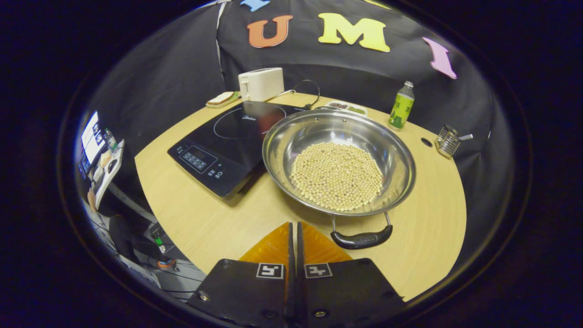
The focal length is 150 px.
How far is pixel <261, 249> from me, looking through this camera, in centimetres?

9.3 centimetres

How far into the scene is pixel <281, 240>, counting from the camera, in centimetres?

10.9 centimetres

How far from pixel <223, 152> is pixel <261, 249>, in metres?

0.228 metres

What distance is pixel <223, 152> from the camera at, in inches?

10.4 inches

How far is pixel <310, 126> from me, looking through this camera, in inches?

12.5 inches

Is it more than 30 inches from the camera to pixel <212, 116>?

no

